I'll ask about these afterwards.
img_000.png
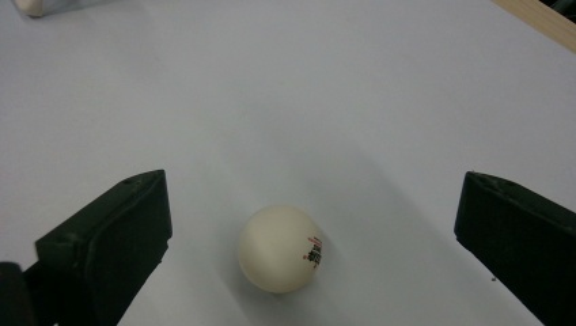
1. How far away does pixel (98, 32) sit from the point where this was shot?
8.5 inches
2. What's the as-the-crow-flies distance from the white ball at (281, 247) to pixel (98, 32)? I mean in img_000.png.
8.3 inches
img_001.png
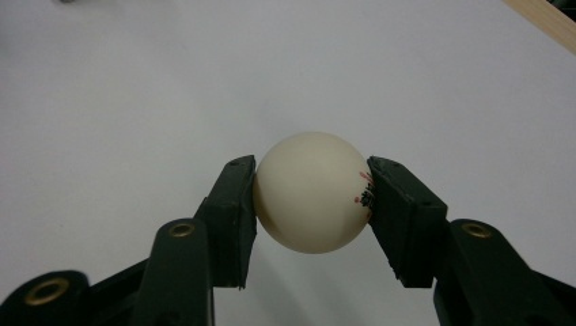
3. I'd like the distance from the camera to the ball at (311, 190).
3.2 inches
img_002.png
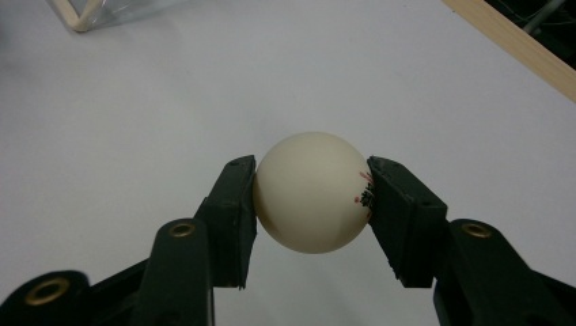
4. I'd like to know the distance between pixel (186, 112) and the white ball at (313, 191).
6.9 inches
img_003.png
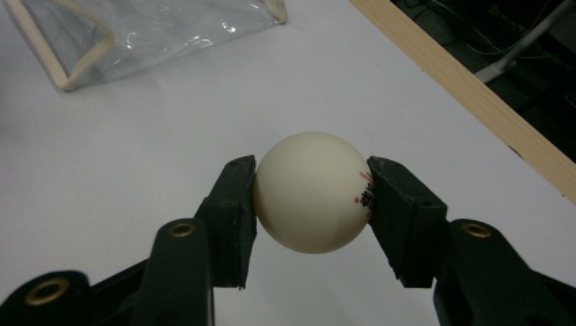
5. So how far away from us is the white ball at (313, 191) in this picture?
3.3 inches
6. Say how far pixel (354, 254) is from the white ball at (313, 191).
7.0 inches
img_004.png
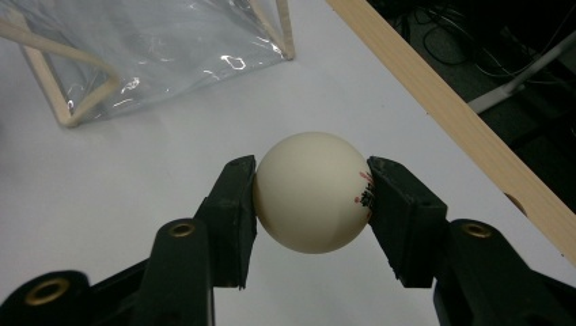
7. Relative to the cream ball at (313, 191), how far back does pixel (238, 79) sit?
9.6 inches
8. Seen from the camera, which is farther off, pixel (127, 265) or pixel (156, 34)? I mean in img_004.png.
pixel (156, 34)
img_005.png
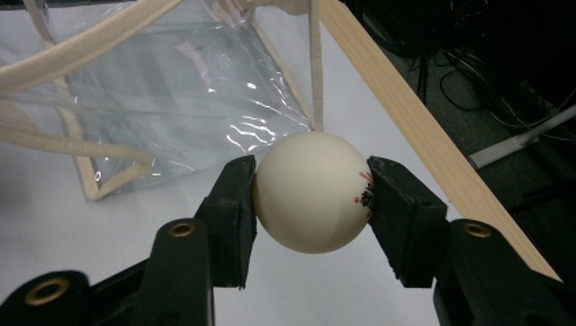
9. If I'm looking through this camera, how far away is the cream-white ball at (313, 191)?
3.3 inches
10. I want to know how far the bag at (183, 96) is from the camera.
13.2 inches
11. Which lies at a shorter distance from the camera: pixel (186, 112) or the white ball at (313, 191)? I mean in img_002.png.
the white ball at (313, 191)
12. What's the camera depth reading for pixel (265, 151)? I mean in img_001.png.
7.7 inches
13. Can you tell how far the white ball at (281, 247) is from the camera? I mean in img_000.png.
4.9 inches
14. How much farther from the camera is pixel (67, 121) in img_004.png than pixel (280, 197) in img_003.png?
6.7 inches
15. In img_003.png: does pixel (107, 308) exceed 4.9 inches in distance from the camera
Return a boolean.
false
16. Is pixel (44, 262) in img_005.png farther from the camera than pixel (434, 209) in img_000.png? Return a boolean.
true
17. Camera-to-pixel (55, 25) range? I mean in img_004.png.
12.2 inches
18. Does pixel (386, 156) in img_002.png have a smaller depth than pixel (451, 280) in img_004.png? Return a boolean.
false
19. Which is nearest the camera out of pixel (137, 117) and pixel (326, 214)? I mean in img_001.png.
pixel (326, 214)
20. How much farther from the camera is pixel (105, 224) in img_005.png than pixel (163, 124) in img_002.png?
1.3 inches
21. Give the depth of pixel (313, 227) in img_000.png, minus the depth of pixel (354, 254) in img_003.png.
-4.2 inches
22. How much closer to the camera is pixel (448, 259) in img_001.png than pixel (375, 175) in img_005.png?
0.9 inches
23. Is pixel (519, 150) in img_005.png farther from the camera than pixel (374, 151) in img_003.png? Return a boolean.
true
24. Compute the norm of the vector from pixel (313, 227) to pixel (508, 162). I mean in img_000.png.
6.1 inches
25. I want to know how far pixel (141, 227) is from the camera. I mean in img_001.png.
6.5 inches
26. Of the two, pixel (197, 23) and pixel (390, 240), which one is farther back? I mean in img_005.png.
pixel (197, 23)
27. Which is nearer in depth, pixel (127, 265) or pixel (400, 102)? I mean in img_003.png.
pixel (127, 265)
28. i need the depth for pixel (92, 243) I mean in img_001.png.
6.3 inches
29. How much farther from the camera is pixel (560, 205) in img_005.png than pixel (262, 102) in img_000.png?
41.4 inches
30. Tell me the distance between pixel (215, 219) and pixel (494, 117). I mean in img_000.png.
8.3 inches
